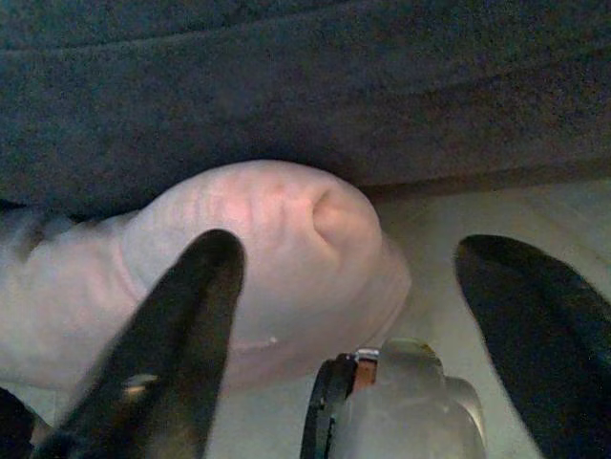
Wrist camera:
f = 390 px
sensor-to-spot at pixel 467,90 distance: 152 millimeters
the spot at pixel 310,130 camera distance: 173 millimeters
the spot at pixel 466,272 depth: 97 millimeters
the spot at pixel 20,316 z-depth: 234 millimeters
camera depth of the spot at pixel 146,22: 128 millimeters
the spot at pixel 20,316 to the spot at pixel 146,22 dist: 203 millimeters
